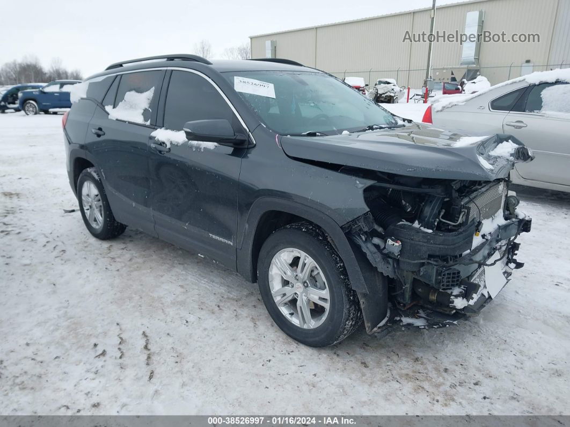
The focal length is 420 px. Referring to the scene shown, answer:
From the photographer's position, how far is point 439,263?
2311 millimetres

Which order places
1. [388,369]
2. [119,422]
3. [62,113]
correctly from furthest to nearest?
[62,113], [388,369], [119,422]

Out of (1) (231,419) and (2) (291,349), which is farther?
(2) (291,349)

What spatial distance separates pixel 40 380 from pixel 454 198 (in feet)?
8.59

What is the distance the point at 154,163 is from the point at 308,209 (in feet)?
5.35

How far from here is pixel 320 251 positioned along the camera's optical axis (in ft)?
8.34

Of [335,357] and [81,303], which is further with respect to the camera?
[81,303]

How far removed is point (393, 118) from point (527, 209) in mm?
2832

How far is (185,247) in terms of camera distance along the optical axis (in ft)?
11.6

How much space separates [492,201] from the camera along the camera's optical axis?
280 centimetres

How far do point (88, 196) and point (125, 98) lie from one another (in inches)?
49.1

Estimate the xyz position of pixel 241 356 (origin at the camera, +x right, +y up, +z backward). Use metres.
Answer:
(-0.28, -0.91, -2.71)

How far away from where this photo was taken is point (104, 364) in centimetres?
263

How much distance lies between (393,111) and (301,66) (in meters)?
12.4

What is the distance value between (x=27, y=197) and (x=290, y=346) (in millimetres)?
5256

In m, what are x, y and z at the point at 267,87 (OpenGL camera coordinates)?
(-0.13, 0.97, -3.26)

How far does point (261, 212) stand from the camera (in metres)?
2.78

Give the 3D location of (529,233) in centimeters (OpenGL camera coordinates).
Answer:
(266, -22, -462)

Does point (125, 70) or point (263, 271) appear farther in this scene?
point (125, 70)

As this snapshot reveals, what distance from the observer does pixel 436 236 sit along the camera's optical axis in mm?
2291

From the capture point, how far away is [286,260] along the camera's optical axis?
277cm

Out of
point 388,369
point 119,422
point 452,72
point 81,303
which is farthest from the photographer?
point 452,72

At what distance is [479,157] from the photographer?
229cm
